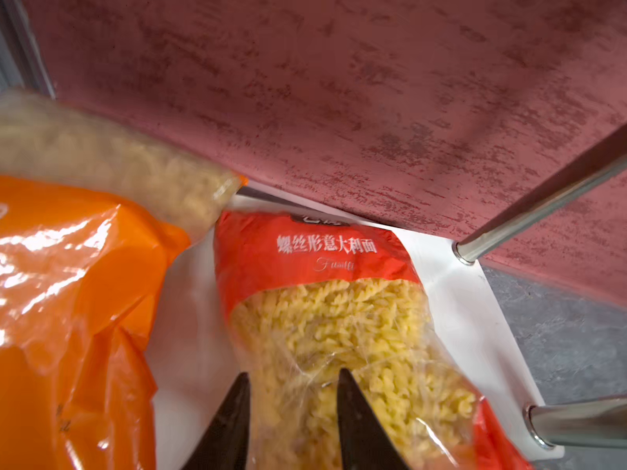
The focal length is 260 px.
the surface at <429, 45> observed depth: 24.8 cm.
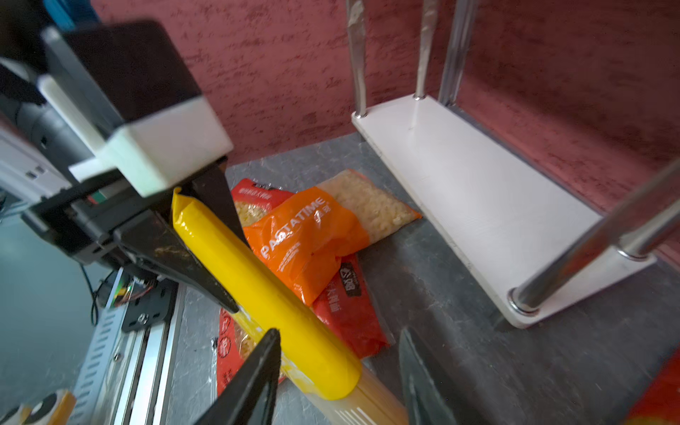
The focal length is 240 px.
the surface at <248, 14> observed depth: 47.9 cm.
